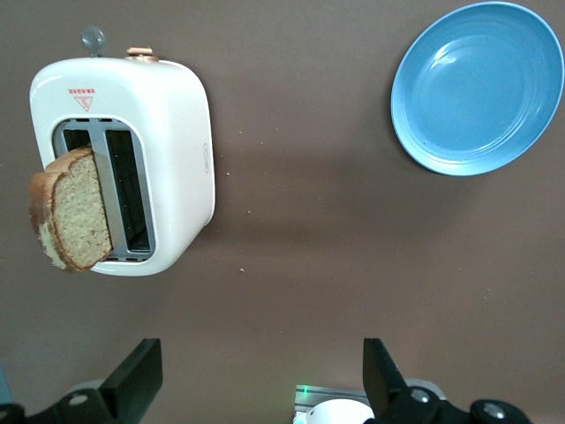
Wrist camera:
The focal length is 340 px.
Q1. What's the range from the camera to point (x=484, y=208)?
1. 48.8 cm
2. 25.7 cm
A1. 1. 48.8 cm

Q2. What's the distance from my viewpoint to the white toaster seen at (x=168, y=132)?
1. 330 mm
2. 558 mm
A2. 1. 330 mm

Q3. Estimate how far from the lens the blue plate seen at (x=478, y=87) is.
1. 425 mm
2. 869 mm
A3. 1. 425 mm

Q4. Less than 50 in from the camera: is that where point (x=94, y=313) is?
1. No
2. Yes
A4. 2. Yes

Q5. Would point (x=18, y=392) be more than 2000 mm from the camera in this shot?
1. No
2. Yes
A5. 1. No

